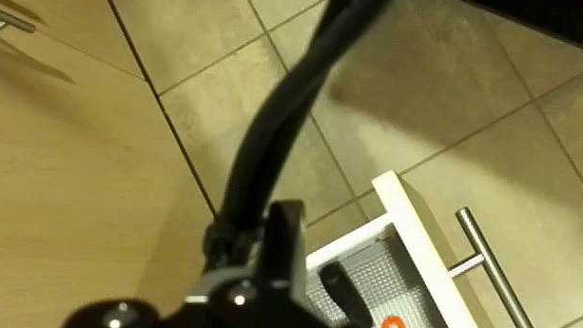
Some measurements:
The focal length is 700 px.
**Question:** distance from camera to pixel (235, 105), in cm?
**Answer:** 138.0 cm

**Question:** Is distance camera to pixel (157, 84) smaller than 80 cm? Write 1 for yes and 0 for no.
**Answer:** 0

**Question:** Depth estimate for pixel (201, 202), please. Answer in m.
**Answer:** 1.310 m

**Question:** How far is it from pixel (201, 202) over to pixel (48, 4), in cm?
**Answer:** 42.6 cm

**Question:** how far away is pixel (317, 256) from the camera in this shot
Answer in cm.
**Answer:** 71.9 cm

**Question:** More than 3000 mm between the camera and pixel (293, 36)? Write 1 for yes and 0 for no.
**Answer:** 0

